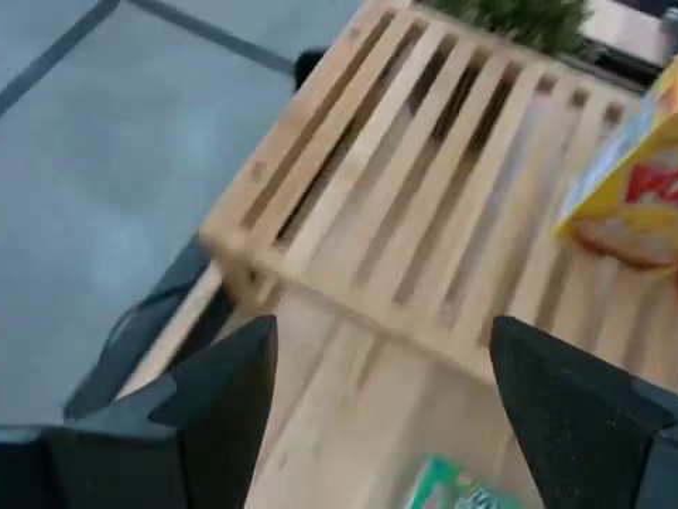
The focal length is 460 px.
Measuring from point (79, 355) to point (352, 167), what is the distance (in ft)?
4.059

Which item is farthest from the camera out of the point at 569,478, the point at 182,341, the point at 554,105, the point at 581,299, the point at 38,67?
the point at 38,67

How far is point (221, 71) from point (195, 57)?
114 millimetres

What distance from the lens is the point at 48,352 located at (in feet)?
4.113

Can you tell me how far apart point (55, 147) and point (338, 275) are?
1566mm

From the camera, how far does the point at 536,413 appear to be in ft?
0.276

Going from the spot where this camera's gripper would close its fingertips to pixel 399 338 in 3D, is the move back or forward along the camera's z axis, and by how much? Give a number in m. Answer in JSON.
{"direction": "forward", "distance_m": 0.155}

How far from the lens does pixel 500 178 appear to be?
1.028 ft

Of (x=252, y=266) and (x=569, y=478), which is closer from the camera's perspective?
(x=569, y=478)

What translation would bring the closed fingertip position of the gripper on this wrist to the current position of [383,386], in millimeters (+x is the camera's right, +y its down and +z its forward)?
(28, 99, 302)

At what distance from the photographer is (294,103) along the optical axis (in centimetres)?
32.3

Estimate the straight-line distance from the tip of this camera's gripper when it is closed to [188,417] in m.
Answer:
0.059

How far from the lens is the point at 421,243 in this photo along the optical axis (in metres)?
0.290

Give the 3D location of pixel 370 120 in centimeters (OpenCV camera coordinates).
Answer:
(2.2, -9.3, 31.8)

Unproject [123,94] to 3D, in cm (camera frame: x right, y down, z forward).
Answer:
(-74.0, -55.1, 158.3)

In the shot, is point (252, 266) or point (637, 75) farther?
point (637, 75)

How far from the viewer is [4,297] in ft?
4.278

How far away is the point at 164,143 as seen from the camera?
151.8 cm

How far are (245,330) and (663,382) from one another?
0.270 meters

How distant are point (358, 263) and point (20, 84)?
181.4 centimetres

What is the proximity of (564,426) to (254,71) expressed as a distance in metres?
1.748

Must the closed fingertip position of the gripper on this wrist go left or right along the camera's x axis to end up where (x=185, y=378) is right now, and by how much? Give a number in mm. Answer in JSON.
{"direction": "left", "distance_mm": 36}

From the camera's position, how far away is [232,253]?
0.281 m

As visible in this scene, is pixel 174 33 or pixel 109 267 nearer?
pixel 109 267

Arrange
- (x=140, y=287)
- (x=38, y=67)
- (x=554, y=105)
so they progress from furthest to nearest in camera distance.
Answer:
(x=38, y=67)
(x=140, y=287)
(x=554, y=105)

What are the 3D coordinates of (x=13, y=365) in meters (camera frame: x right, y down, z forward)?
(-0.877, 0.299, 1.237)

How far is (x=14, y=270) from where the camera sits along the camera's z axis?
52.58 inches
